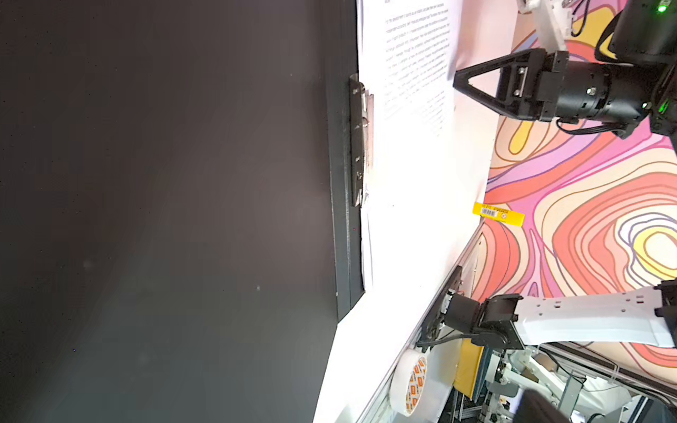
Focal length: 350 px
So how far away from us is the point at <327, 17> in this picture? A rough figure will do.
21 centimetres.
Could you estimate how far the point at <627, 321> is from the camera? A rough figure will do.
48 centimetres, roughly.
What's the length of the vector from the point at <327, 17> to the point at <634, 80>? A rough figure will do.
About 35 centimetres.
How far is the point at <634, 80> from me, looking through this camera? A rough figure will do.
Its depth is about 37 centimetres.
